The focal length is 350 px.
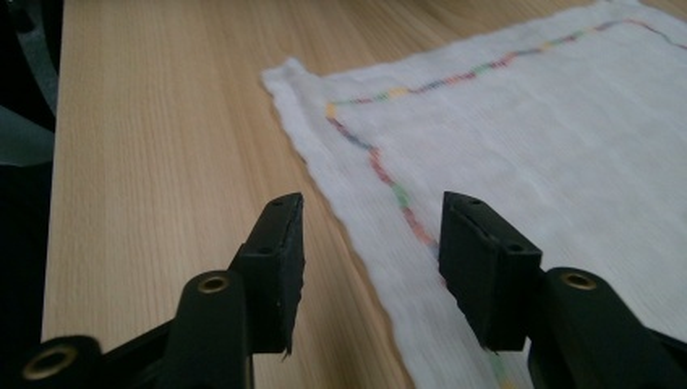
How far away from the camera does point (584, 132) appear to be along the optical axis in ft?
0.613

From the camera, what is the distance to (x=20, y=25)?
1.001 feet

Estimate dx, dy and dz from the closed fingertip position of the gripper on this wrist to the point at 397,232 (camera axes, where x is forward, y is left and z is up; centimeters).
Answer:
(3.9, -1.5, -1.0)

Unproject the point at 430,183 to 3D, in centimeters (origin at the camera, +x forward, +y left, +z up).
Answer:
(16.6, -4.1, 0.5)

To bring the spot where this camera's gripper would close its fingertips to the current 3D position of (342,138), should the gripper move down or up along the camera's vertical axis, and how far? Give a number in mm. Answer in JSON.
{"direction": "up", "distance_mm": 35}

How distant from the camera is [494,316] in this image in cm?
7.1

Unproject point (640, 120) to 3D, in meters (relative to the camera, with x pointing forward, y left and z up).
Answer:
(0.194, -0.165, 0.041)

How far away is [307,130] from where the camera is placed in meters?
0.180

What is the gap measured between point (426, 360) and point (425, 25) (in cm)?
20.3

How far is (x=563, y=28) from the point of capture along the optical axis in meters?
0.237

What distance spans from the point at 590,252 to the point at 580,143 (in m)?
0.064

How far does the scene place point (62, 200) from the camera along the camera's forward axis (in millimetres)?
153

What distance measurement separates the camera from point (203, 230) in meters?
0.148

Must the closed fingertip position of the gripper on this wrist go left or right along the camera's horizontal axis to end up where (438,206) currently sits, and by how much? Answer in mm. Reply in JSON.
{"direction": "right", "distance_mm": 34}

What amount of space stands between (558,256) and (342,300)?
0.092 meters

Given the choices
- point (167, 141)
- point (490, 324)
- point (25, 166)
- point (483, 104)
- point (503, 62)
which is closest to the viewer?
point (490, 324)

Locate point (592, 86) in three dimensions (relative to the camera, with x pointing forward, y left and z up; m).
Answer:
(0.207, -0.148, 0.064)

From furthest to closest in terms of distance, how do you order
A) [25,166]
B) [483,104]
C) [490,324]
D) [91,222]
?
[25,166]
[483,104]
[91,222]
[490,324]

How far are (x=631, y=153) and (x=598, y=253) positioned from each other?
0.069 m

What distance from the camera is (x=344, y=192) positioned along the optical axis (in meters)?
0.161

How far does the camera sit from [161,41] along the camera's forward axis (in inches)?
8.37

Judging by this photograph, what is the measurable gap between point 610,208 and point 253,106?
0.181 m

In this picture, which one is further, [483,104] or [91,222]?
[483,104]

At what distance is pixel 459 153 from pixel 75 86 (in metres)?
0.207

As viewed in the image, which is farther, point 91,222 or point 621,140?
point 621,140

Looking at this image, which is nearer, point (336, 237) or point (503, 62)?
point (336, 237)

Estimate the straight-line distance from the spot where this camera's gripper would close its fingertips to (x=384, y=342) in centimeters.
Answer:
5.1
